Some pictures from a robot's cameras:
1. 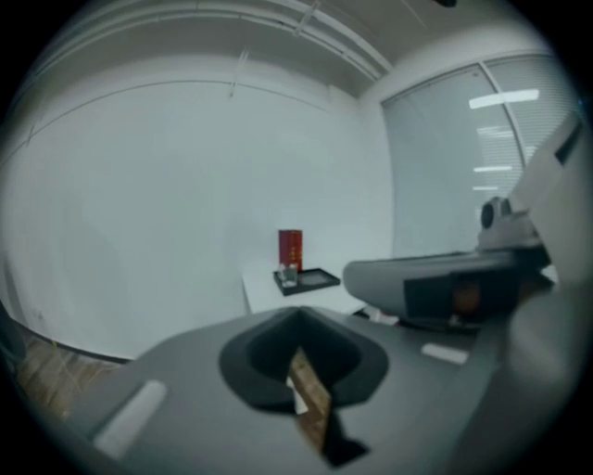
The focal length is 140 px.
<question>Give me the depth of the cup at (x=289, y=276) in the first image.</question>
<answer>62.4 centimetres.</answer>
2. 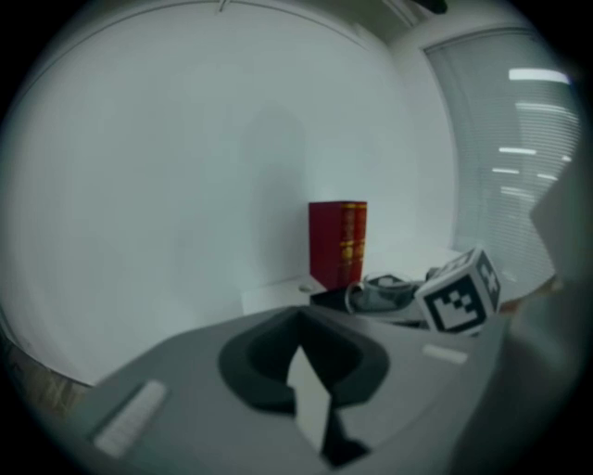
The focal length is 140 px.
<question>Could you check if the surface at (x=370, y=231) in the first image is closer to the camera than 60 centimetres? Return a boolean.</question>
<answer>False</answer>
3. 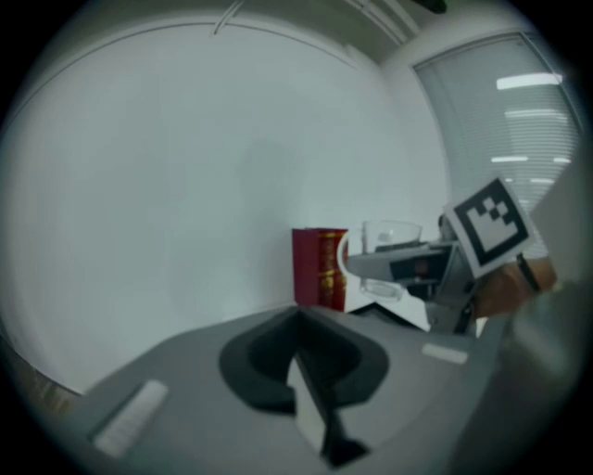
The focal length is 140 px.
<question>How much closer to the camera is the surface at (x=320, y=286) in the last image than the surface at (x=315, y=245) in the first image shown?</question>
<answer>73.0 centimetres.</answer>
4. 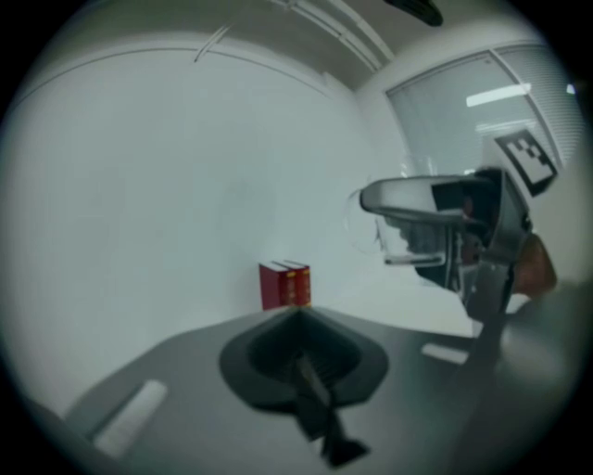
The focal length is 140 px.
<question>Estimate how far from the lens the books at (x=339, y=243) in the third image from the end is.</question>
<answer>33.6 centimetres.</answer>
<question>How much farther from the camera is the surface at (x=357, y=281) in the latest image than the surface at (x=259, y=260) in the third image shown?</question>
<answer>31.4 centimetres.</answer>
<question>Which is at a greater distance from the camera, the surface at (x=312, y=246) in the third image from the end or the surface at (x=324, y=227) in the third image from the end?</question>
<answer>The surface at (x=312, y=246) in the third image from the end.</answer>
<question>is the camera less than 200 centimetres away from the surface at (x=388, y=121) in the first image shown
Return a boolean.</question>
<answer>True</answer>
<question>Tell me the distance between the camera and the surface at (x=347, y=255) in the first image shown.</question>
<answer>122.7 centimetres.</answer>
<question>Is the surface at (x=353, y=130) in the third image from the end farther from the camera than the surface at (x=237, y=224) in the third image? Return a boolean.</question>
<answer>True</answer>
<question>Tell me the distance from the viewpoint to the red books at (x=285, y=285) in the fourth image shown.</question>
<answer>33.4 centimetres.</answer>
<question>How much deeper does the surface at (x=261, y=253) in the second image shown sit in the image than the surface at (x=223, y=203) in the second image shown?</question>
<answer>7.6 centimetres.</answer>
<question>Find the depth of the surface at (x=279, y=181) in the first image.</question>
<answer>89.0 centimetres.</answer>
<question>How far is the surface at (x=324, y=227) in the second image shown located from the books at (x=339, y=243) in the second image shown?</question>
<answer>7.2 centimetres.</answer>
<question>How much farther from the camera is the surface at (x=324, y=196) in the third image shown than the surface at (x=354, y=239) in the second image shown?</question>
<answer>16.0 centimetres.</answer>
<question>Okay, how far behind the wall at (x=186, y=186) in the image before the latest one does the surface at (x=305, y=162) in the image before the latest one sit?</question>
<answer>14.7 centimetres.</answer>
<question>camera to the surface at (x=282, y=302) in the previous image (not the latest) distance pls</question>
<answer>47.3 centimetres.</answer>
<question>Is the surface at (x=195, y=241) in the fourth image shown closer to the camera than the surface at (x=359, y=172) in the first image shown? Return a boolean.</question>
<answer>True</answer>
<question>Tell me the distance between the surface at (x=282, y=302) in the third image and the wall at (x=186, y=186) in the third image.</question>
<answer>48.0 centimetres.</answer>
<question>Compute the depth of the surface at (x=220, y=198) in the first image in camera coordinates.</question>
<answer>74.2 centimetres.</answer>
